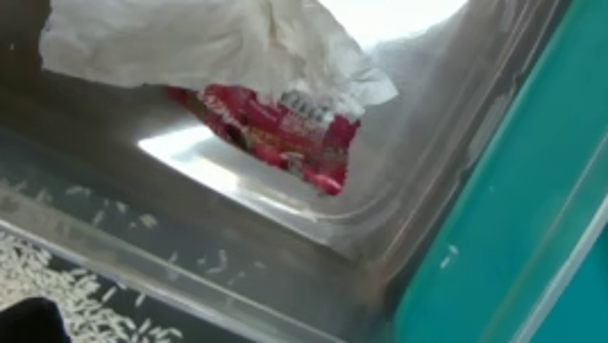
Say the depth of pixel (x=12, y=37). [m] 0.30 metres
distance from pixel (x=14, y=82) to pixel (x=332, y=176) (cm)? 13 centimetres
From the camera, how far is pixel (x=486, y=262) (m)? 0.35 metres
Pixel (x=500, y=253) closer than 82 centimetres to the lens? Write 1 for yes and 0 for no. 1
